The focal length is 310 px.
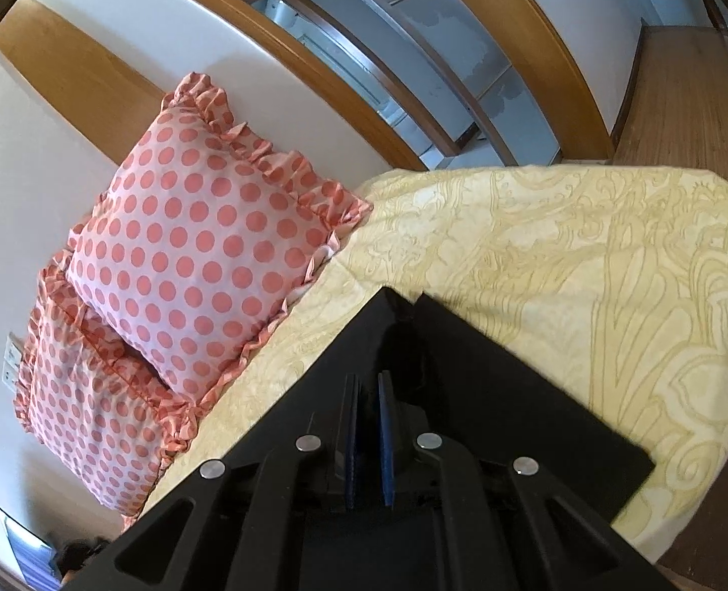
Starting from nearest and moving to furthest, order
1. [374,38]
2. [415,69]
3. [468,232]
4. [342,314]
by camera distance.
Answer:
[468,232]
[342,314]
[374,38]
[415,69]

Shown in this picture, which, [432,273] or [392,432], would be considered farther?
[432,273]

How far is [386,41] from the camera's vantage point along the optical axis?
66.66 inches

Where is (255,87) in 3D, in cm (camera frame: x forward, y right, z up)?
(47.7, -21.1, 40.4)

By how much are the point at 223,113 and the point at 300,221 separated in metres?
0.27

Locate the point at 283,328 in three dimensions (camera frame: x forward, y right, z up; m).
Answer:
(0.382, -0.101, -0.041)

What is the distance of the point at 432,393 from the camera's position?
15.0cm

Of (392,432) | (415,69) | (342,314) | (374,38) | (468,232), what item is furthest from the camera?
(415,69)

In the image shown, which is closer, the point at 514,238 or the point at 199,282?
the point at 514,238

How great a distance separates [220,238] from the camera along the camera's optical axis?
376 millimetres

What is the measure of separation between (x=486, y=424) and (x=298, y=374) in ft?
0.66

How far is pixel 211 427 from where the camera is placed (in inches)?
14.74

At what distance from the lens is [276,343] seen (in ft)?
1.22

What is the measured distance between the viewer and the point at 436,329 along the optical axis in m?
0.18

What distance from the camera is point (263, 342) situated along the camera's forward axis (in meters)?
0.41

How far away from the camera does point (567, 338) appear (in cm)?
12.3

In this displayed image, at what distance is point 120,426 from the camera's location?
1.371 ft

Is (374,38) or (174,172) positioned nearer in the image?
(174,172)

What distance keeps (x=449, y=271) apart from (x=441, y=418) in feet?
0.38

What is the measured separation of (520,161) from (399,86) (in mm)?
1300

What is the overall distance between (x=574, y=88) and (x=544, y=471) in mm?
1478

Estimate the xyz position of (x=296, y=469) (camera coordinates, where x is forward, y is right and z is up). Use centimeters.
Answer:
(6.6, -1.7, -4.3)

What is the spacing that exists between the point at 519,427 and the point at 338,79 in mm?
664
